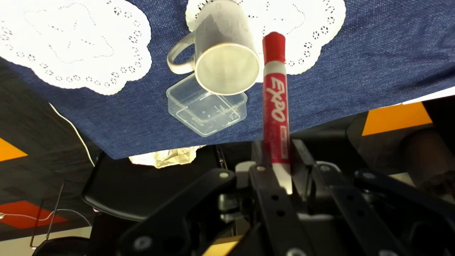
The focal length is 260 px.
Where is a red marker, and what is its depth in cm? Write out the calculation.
Pixel: (274, 87)
Opposite edges: (263, 113), (287, 112)
Apparent span = √((287 − 263)² + (113 − 112)²) = 24 px
Physical span ≈ 1.7 cm
Distance from the camera = focal length × physical span / apparent span = 260 × 1.7 / 24 = 18.4 cm
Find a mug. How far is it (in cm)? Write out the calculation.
Pixel: (223, 63)
Opposite edges: (199, 83), (247, 21)
Apparent span = √((247 − 199)² + (83 − 21)²) = 78 px
Physical span ≈ 10.7 cm
Distance from the camera = focal length × physical span / apparent span = 260 × 10.7 / 78 = 35.7 cm
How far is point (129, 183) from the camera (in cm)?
88.4
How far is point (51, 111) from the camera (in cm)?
152.9
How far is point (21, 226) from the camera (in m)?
2.842
